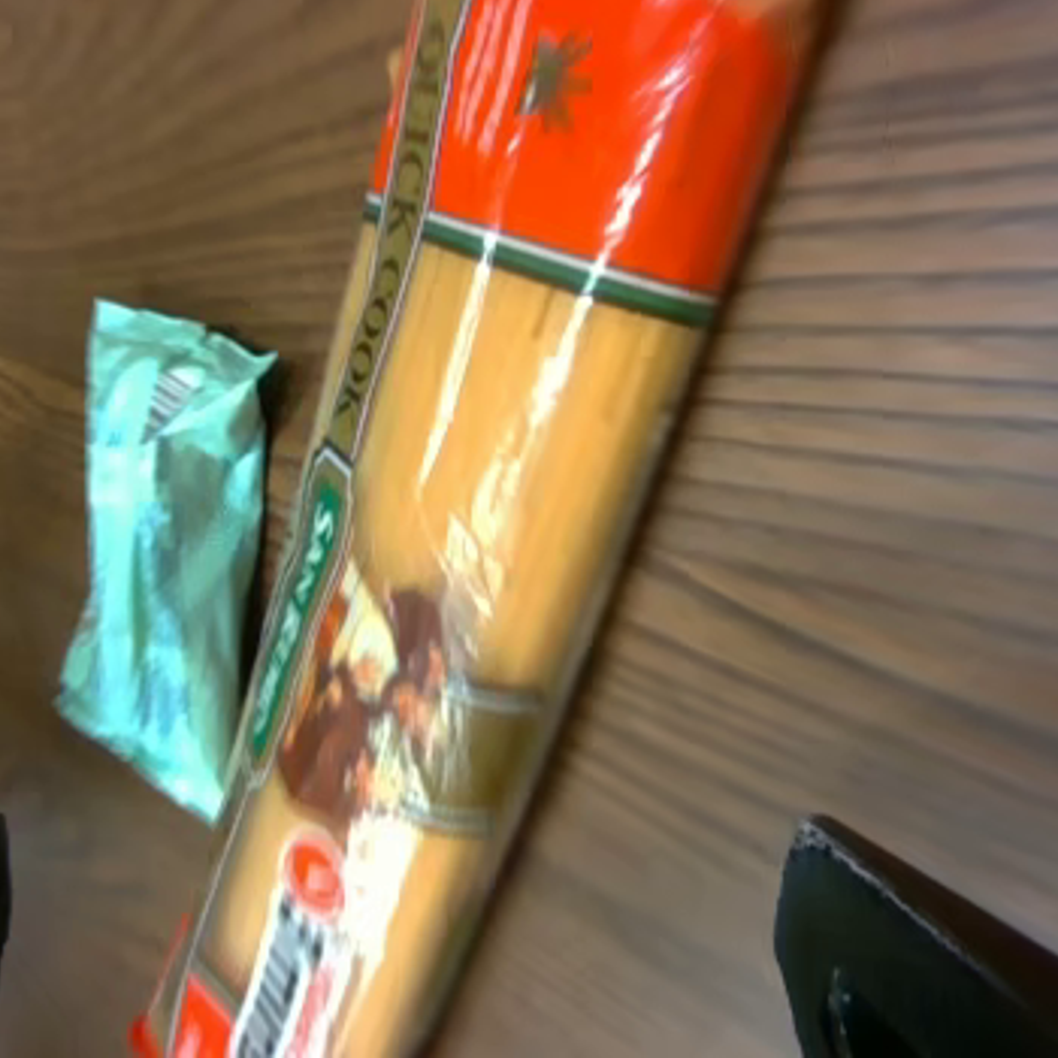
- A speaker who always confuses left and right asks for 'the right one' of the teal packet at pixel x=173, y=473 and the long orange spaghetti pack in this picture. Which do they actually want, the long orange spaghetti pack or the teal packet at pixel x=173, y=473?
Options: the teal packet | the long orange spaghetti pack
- the teal packet
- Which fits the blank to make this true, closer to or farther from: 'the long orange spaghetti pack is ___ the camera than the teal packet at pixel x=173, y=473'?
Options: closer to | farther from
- closer to
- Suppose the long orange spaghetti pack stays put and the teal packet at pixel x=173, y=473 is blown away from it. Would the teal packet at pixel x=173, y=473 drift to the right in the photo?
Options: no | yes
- no
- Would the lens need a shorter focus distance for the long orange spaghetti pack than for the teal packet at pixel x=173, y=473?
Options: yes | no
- yes
